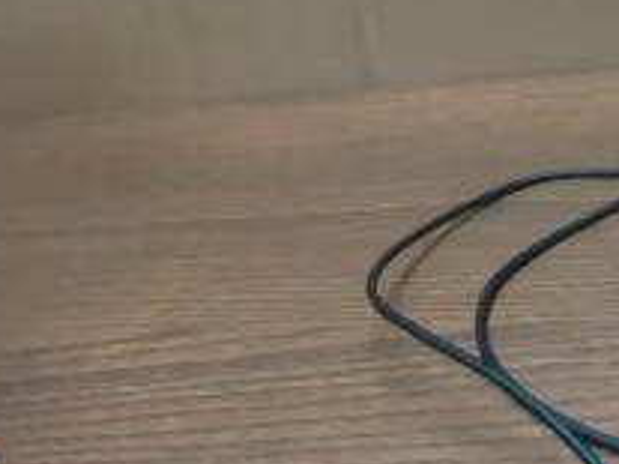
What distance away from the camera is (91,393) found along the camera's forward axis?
1.443ft

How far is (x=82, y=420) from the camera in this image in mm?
427

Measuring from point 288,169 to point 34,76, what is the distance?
9.96 inches

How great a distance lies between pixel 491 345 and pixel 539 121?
203 millimetres

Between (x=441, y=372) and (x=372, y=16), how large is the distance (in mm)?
307

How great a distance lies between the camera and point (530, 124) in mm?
561

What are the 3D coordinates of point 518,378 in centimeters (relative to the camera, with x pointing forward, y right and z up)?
(38.2, 8.3, -5.7)

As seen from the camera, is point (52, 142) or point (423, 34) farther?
point (52, 142)

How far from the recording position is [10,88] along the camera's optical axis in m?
0.74

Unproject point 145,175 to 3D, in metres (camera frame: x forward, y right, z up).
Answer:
(0.620, -0.100, 0.037)

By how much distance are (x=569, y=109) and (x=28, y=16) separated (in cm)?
39.0

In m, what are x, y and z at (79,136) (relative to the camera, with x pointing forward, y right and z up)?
(0.697, -0.158, 0.069)

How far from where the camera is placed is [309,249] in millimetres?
499

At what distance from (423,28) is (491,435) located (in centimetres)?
33.6

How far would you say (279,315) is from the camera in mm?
456

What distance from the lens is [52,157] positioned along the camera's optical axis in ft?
2.22

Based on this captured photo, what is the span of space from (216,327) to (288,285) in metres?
0.04

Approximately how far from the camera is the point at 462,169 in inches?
21.00

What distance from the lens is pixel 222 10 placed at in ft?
2.17
